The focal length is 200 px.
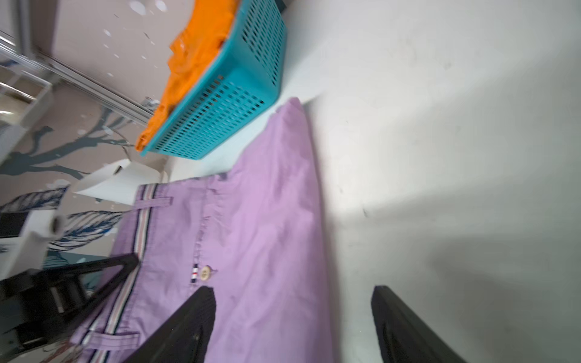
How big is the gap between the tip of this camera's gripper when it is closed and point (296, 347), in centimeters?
5.9

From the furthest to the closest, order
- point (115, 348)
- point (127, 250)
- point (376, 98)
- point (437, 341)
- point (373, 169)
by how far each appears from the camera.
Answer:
1. point (127, 250)
2. point (115, 348)
3. point (376, 98)
4. point (373, 169)
5. point (437, 341)

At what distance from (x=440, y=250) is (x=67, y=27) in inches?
35.47

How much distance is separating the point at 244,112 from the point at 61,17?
633 millimetres

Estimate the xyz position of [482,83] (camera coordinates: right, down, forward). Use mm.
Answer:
(126, -59, 133)

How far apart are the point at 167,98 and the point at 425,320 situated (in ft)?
1.21

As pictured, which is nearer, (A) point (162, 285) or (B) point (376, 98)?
(B) point (376, 98)

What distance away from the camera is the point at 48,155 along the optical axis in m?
0.56

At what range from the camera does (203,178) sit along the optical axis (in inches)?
11.47

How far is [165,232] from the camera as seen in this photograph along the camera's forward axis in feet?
0.88

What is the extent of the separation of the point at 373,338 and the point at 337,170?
117 mm

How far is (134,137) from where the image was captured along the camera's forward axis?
716 millimetres

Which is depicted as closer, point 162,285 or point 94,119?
point 162,285

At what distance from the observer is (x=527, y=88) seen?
11.7cm

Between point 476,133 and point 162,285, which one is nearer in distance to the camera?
point 476,133

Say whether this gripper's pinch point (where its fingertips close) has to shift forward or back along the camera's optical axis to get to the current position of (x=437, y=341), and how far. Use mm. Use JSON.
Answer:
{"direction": "back", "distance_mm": 32}

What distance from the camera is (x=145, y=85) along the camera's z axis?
0.67 m

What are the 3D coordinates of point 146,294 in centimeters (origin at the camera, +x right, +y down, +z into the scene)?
(-17.2, 12.8, 24.3)

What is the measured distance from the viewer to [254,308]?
15.8 cm

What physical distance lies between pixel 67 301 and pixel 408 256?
1.079ft

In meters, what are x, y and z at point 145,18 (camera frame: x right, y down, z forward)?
(-0.366, -0.381, 0.514)

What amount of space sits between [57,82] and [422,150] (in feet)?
3.08

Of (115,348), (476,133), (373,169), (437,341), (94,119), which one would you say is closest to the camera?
(437,341)

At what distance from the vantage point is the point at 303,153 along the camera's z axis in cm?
19.0

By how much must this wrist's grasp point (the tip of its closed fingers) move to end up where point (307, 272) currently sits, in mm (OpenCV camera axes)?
(12, 11, 51)

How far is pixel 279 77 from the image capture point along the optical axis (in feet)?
1.03

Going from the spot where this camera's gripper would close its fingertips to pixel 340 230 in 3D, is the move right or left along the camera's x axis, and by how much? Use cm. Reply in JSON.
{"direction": "right", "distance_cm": 4.0}
